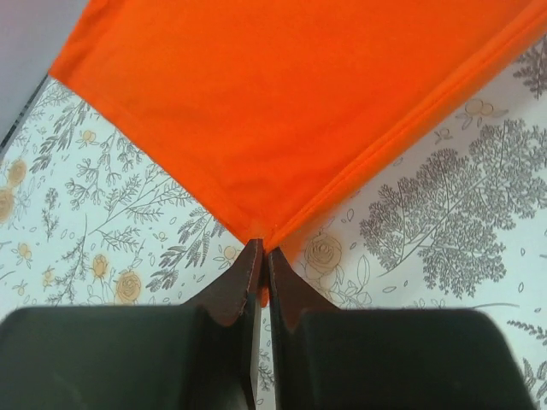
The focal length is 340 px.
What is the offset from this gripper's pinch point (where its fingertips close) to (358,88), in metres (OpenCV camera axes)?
(0.056, -0.089, 0.049)

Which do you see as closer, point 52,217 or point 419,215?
point 419,215

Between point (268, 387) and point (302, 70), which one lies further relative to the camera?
point (302, 70)

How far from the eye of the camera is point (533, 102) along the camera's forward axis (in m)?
0.21

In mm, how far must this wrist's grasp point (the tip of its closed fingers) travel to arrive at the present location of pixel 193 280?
145

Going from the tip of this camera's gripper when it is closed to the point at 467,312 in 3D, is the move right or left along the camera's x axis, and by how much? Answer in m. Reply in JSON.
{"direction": "right", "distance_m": 0.022}

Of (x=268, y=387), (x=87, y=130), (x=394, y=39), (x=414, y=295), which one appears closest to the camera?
(x=268, y=387)

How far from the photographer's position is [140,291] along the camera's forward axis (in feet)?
0.96

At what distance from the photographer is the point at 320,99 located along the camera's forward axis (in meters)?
0.20

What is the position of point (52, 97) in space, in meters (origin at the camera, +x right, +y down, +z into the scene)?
(-0.236, -0.122, 0.365)

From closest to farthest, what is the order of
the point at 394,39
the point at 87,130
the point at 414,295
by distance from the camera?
the point at 394,39 → the point at 414,295 → the point at 87,130

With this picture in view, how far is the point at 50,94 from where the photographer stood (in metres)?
0.37

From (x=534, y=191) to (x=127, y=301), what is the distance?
12.42 inches

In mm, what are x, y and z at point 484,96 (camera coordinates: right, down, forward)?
(144, -74, 220)

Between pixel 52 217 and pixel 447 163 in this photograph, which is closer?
pixel 447 163

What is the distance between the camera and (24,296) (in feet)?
1.11

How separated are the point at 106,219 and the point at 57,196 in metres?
0.07

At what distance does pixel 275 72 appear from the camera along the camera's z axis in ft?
0.71

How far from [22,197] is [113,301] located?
0.17 m

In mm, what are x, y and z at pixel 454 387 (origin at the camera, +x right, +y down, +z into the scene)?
(16, 16, 29)

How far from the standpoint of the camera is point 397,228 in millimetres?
227

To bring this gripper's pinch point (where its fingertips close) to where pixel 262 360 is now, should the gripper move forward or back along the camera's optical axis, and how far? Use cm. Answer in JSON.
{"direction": "back", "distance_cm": 4.9}

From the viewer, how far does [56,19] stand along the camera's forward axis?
1.178 feet

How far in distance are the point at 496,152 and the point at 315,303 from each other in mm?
198

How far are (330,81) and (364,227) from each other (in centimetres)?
10.0

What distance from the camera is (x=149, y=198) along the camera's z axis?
301 millimetres

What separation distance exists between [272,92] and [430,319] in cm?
20.2
